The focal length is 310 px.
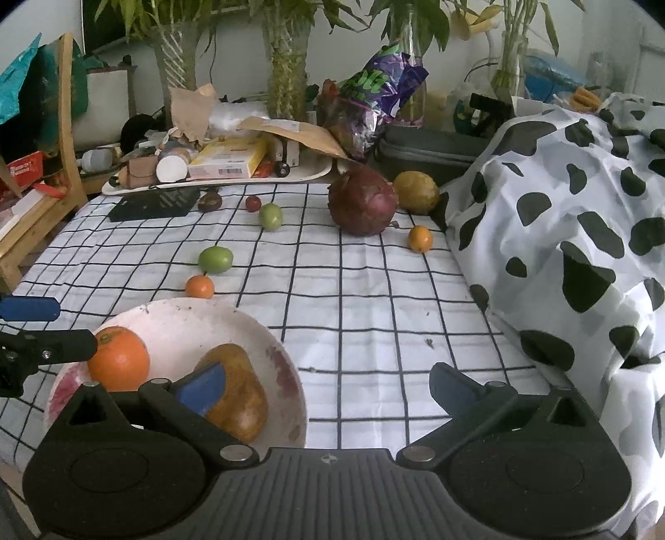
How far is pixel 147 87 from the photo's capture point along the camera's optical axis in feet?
2.669

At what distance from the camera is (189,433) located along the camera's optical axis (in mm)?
61

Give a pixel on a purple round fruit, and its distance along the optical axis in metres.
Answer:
(361,202), 0.310 metres

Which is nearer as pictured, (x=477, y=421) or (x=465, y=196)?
(x=477, y=421)

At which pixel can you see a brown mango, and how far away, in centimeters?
(241, 391), 17.1 centimeters

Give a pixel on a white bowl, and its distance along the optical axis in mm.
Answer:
(187, 320), 233 mm

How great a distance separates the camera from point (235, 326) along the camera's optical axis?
226 mm

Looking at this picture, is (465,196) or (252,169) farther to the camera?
(252,169)

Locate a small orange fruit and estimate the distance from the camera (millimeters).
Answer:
[199,286], 265 millimeters

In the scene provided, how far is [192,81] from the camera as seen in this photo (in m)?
0.485

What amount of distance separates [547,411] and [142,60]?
1.357 m

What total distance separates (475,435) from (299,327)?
203 mm

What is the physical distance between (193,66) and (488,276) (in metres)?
0.647

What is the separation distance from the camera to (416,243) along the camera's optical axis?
0.327m

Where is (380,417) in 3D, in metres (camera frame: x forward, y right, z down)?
(0.201, 0.035, 0.088)

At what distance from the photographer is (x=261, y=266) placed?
31.4cm

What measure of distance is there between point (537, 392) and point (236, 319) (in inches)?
9.91

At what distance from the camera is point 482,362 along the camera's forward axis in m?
0.233

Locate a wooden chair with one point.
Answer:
[62,137]

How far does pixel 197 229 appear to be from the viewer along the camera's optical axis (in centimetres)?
36.4

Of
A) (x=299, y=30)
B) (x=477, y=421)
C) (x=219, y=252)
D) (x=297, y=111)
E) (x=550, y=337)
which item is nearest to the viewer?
(x=477, y=421)

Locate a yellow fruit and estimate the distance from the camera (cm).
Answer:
(415,191), 36.8 cm

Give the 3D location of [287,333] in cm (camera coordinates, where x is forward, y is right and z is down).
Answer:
(25.1, -3.4, 3.6)
